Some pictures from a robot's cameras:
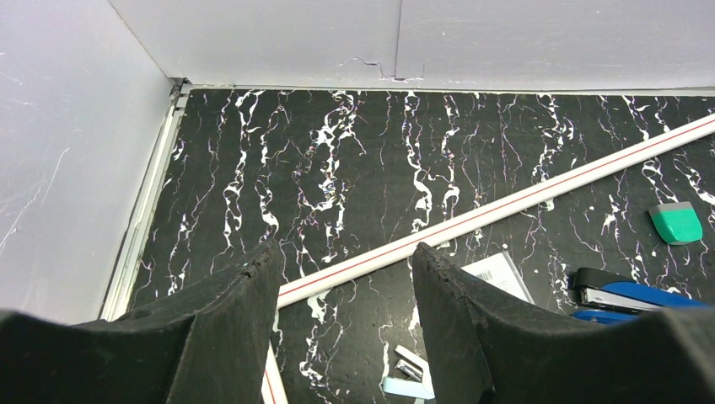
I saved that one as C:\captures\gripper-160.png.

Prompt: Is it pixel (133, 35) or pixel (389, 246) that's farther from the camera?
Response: Pixel (133, 35).

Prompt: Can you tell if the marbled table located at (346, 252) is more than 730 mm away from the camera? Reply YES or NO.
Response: NO.

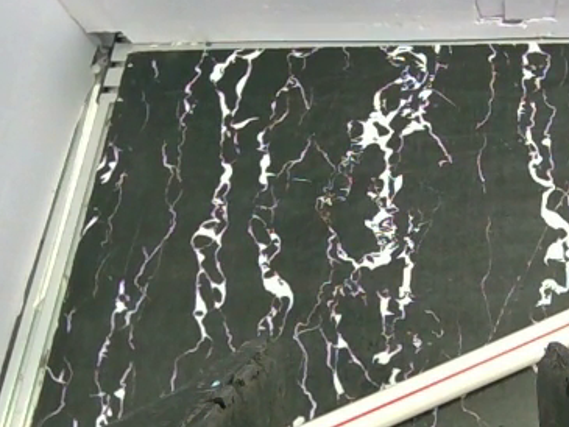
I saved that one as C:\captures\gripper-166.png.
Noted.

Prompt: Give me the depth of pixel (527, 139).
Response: Around 529 mm.

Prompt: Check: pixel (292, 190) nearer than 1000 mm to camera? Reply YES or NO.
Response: YES.

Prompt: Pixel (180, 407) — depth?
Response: Around 105 mm.

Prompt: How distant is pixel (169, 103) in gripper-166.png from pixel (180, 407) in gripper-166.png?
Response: Around 558 mm.

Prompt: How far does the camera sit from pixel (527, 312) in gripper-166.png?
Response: Around 465 mm.

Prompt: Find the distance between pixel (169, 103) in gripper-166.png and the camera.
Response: Around 642 mm.

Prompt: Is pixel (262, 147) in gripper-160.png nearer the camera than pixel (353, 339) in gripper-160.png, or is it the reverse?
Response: Pixel (353, 339) in gripper-160.png.

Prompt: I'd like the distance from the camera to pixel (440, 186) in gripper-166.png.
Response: Around 532 mm.

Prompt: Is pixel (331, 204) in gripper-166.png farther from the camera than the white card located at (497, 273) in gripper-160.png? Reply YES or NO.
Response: YES.

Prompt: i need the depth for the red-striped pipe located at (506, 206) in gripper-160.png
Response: Around 482 mm.

